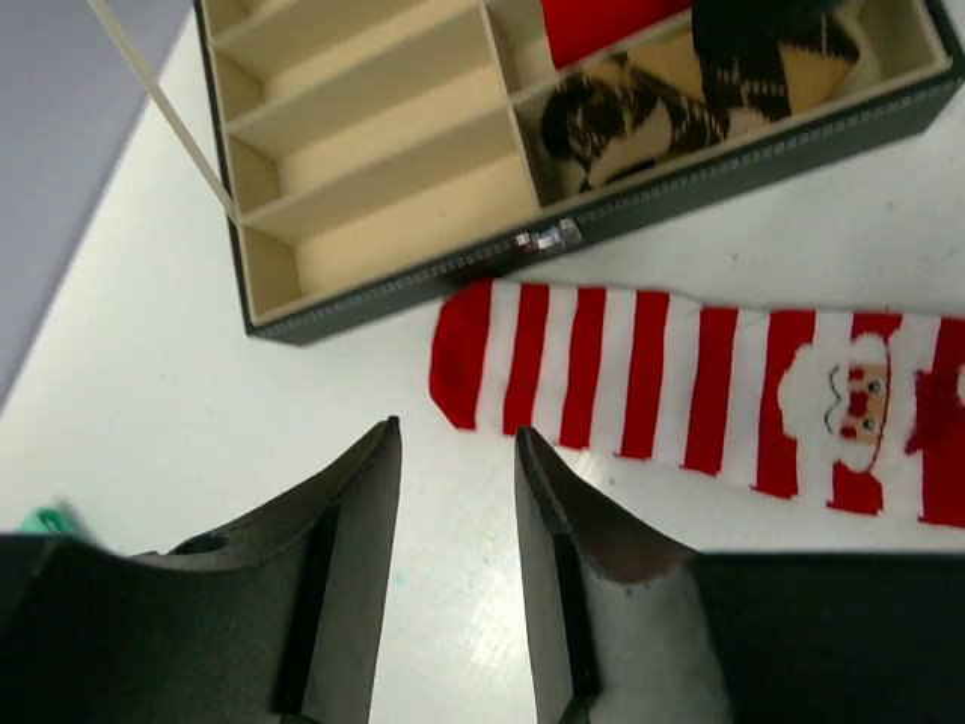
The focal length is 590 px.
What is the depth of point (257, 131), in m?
0.343
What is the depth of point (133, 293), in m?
0.414
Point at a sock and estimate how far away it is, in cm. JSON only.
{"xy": [811, 408], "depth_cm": 25.4}
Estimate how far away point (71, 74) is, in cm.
38.6
